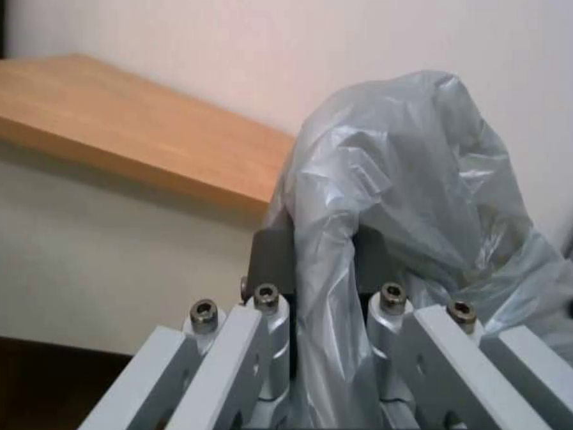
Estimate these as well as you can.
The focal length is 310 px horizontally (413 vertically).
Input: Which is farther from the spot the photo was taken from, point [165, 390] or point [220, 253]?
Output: Point [220, 253]
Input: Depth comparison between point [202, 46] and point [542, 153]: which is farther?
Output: Point [542, 153]
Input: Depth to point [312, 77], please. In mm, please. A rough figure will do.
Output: 582 mm
